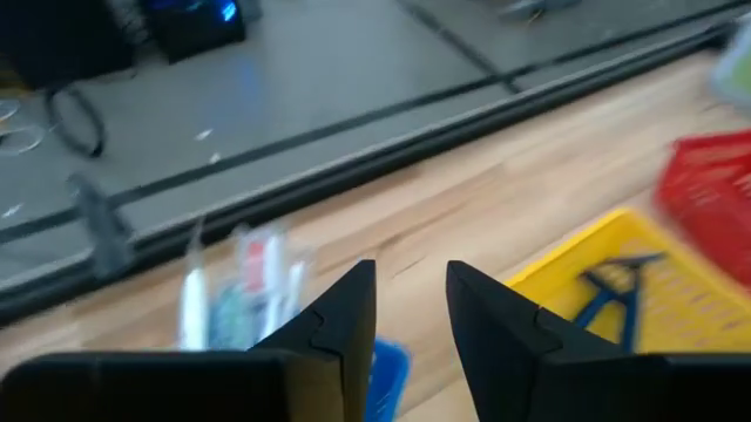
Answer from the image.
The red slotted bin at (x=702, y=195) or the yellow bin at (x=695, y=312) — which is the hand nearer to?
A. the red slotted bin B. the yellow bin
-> B
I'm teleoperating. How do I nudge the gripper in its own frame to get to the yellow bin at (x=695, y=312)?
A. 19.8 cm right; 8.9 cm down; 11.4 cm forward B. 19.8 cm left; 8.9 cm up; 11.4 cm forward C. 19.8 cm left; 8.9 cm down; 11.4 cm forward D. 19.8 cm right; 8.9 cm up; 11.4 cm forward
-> A
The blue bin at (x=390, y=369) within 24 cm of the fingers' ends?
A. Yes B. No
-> A
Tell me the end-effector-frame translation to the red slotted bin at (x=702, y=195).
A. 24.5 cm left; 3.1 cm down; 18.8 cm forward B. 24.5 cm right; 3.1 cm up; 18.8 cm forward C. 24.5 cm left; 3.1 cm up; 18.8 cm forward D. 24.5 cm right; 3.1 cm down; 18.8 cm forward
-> D
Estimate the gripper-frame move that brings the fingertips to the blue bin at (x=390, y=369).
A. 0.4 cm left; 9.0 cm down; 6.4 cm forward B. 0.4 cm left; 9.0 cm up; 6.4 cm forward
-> A
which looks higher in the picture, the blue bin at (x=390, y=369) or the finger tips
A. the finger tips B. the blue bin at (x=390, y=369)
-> A
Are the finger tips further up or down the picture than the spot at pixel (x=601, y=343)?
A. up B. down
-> A
